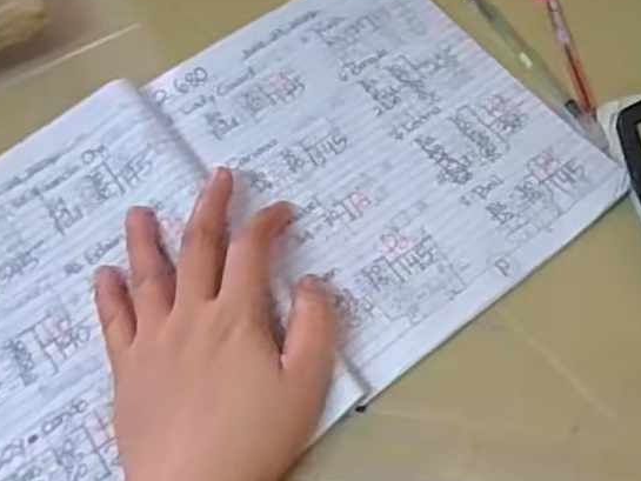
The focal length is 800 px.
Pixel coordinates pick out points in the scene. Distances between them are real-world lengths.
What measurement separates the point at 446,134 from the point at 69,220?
0.725ft

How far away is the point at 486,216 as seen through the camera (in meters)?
0.44

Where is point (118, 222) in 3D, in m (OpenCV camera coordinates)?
(-0.112, -0.012, 0.469)

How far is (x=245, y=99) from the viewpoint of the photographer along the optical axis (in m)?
0.50

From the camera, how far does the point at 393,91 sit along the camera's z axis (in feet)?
1.59

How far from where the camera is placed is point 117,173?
48.0 centimetres

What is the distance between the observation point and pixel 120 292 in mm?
441

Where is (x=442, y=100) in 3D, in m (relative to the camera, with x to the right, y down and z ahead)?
(0.076, -0.086, 0.478)

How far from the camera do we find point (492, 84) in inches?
18.78

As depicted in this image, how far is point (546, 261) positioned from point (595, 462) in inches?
3.95

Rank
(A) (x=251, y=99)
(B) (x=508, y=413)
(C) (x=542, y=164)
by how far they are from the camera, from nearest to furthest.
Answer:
(B) (x=508, y=413), (C) (x=542, y=164), (A) (x=251, y=99)

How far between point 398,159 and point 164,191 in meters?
0.14

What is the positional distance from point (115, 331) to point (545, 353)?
0.22 metres

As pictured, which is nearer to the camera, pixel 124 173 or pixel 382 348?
pixel 382 348

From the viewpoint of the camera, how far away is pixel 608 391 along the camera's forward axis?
0.40 metres

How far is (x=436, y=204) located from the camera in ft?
1.47

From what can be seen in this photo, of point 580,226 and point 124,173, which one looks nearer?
point 580,226

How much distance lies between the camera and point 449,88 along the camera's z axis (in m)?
0.48

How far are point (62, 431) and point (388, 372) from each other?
160 mm

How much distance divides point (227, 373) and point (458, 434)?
0.11 metres

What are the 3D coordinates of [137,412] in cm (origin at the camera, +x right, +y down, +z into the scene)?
(-8.2, 7.6, 39.9)

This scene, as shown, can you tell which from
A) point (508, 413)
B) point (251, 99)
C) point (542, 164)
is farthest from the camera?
point (251, 99)

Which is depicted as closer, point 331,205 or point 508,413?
point 508,413
